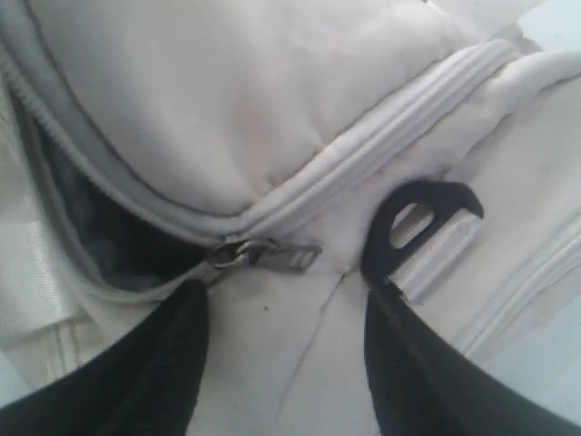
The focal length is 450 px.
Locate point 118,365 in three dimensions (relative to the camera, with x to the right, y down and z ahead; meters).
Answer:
(-0.029, 0.028, 0.076)

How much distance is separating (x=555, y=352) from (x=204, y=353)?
1.090 ft

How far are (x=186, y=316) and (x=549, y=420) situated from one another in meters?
0.067

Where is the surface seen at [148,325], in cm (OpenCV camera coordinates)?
(-2.8, 2.5, 9.0)

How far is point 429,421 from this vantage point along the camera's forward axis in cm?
7.5

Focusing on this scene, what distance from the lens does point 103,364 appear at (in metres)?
0.076

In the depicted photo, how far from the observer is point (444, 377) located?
7.7 cm

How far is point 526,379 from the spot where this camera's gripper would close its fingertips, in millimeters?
300

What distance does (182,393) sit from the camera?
0.096 meters

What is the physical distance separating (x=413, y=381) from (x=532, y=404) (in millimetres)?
20

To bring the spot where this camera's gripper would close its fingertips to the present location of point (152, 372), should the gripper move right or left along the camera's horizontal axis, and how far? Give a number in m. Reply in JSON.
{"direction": "left", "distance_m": 0.022}

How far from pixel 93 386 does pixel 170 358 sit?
0.057 ft

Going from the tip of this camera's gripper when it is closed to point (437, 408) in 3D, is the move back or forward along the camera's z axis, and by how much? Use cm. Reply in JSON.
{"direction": "back", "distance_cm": 4.8}

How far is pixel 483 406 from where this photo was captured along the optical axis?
6.8 cm

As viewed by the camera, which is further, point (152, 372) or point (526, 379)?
point (526, 379)

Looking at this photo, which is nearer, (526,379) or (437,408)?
(437,408)

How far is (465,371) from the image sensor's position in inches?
3.13

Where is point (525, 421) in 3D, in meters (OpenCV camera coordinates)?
(0.034, 0.032, 0.064)

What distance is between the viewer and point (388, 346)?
100mm

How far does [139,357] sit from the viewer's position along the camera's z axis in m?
0.079

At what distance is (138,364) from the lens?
3.01 inches
